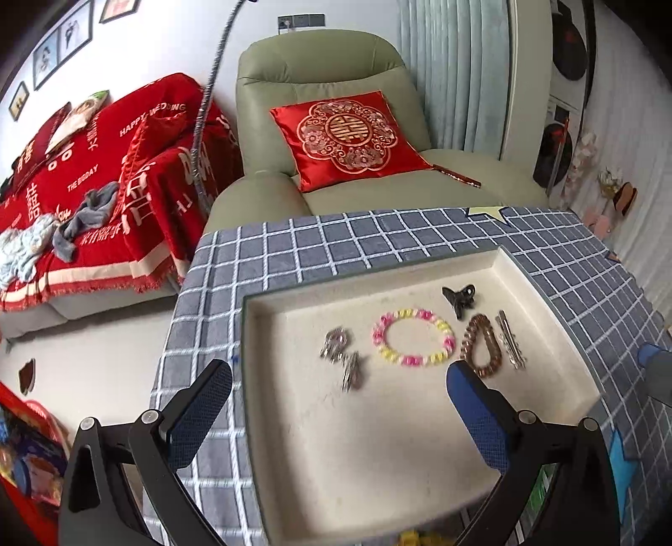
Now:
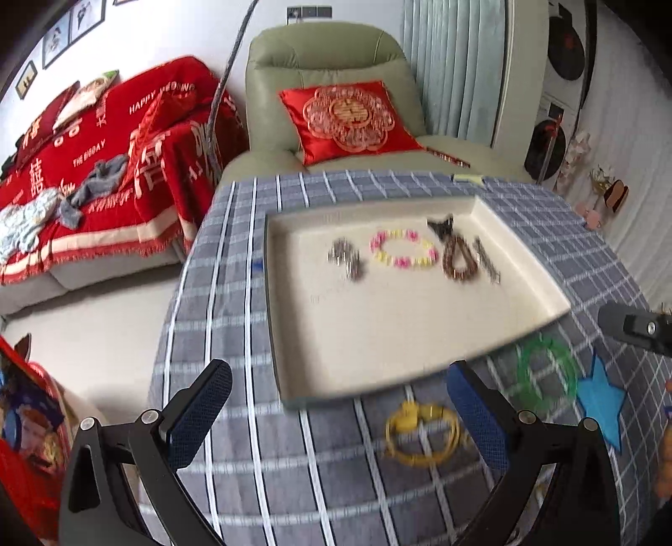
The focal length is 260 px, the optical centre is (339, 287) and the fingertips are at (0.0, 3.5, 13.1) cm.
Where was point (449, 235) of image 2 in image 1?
[469, 309]
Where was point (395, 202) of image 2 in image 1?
[404, 269]
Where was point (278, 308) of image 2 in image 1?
[262, 427]
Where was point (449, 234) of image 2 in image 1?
[469, 309]
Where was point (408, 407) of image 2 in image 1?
[406, 536]
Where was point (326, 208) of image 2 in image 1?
[320, 283]
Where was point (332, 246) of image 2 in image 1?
[326, 339]
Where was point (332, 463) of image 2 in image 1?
out of view
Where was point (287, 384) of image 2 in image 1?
[277, 526]
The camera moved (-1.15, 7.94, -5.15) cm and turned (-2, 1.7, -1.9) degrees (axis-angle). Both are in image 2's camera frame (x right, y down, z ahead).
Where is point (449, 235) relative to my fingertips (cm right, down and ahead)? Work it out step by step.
Match in image 1: (469, 309)
Lens distortion: too large to triangulate
Estimated depth ≈ 27.7 cm
Right of the camera ≈ 12.7 cm
Down from the camera ≈ -6.0 cm
Offset = (right, down, depth) − fingertips = (12.7, -6.0, 27.7) − (0.0, 3.5, 13.1) = (12.7, -9.5, 14.6) cm
Between the fingers? no
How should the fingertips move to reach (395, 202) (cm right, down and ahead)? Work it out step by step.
Match in image 1: (404, 269)
Lens distortion: too large to triangulate
Estimated depth ≈ 30.2 cm
Right of the camera ≈ 7.0 cm
Down from the camera ≈ -10.4 cm
Offset = (right, down, depth) − fingertips = (7.0, -10.4, 30.2) − (0.0, 3.5, 13.1) = (7.0, -13.9, 17.1) cm
Between the fingers? no
